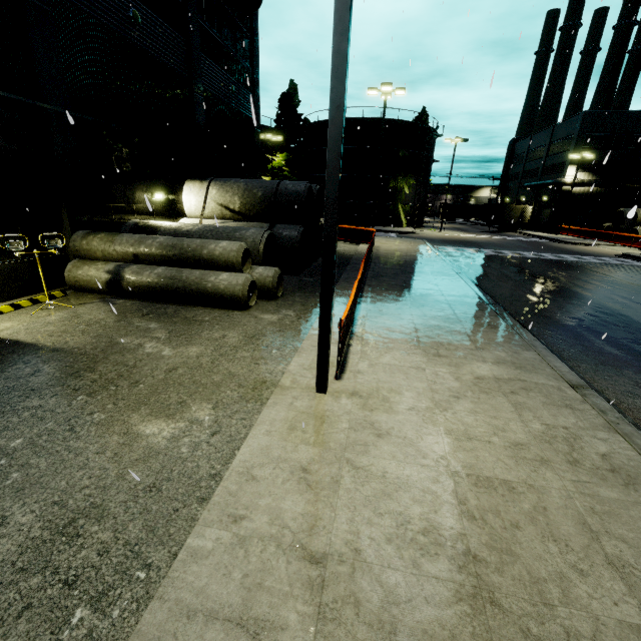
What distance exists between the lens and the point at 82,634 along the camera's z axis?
2.33 metres

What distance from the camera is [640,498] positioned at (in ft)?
11.5

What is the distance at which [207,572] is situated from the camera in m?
2.62

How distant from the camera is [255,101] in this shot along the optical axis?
2223 cm

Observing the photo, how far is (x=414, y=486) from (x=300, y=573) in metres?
1.50

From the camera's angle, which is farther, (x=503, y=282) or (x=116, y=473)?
(x=503, y=282)

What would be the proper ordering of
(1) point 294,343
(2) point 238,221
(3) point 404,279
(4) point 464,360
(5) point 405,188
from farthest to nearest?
1. (5) point 405,188
2. (2) point 238,221
3. (3) point 404,279
4. (1) point 294,343
5. (4) point 464,360

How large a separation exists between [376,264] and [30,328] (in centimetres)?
1304

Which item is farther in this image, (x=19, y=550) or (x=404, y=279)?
(x=404, y=279)

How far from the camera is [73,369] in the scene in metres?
5.73

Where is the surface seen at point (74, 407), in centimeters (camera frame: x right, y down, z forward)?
(-364, 128, 474)

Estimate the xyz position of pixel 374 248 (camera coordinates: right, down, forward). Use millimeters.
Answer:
(3566, -4766, 21328)

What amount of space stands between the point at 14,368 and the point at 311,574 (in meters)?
6.26

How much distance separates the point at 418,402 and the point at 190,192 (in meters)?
13.6

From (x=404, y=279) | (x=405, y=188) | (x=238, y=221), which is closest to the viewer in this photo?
(x=404, y=279)

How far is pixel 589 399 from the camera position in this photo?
529cm

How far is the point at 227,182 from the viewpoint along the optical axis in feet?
46.1

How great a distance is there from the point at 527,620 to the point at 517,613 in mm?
67

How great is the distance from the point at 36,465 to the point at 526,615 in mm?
5066

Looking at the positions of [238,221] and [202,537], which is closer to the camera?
[202,537]

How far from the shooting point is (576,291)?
538 inches

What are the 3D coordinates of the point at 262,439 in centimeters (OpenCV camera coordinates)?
(-73, 151, 409)

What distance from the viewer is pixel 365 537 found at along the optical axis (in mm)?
2957
